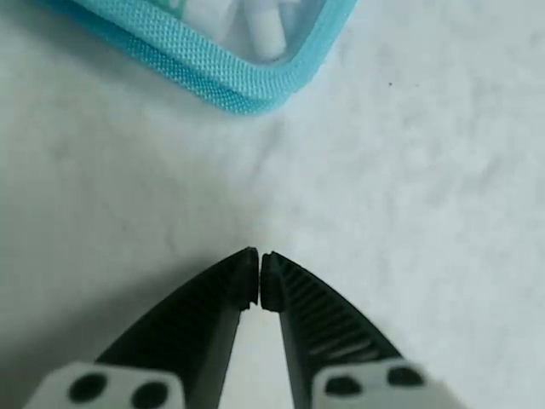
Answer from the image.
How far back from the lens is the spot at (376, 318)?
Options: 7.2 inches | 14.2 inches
7.2 inches
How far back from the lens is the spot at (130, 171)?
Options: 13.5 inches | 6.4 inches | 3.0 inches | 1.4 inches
6.4 inches
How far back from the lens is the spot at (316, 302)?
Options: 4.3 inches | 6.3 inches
4.3 inches
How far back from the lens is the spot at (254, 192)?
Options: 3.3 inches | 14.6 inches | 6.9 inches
6.9 inches
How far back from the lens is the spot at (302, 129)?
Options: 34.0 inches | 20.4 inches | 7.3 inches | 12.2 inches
7.3 inches
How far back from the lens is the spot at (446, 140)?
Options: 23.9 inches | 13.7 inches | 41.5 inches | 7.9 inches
7.9 inches
